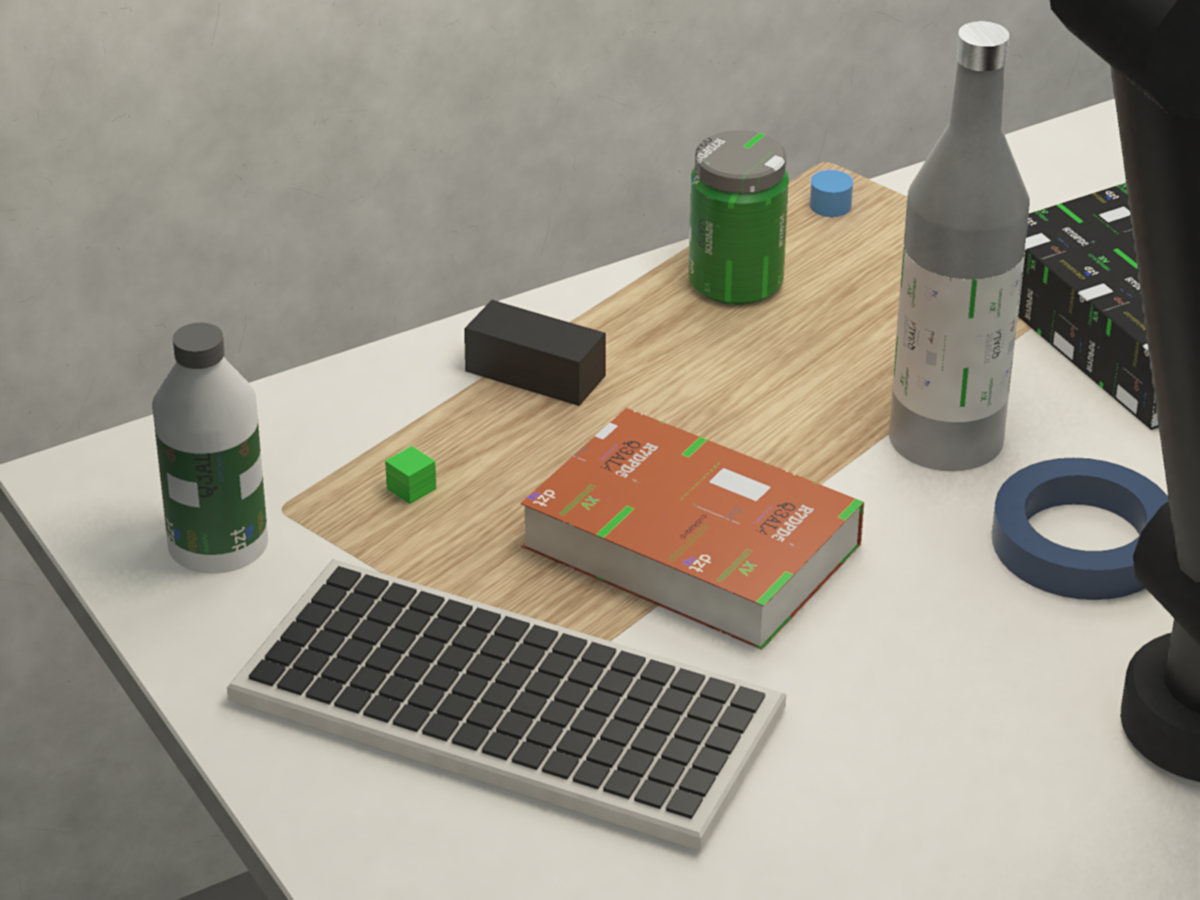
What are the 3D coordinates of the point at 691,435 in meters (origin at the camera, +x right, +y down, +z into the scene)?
(0.059, -0.009, 1.857)

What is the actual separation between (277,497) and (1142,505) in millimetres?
549

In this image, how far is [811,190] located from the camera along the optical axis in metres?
2.13

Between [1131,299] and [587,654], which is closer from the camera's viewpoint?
[587,654]

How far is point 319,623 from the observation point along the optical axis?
1.74m

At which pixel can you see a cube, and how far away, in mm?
[410, 474], 1844 mm

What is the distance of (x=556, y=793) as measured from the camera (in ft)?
5.35

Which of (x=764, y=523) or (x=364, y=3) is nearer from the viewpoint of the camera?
(x=764, y=523)

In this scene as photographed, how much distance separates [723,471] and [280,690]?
1.056 ft

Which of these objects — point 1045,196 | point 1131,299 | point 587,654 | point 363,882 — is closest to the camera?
point 363,882

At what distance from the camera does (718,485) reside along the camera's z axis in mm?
1816

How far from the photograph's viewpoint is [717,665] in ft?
5.69

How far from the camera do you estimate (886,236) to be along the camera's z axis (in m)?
2.11

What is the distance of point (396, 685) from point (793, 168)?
1006mm

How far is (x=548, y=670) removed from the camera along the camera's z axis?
5.595 feet

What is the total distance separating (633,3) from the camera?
2.38m

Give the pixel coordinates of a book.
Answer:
[693,526]

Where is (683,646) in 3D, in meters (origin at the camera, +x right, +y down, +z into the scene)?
(0.050, 0.118, 1.748)

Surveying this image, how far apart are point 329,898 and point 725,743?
0.24 metres
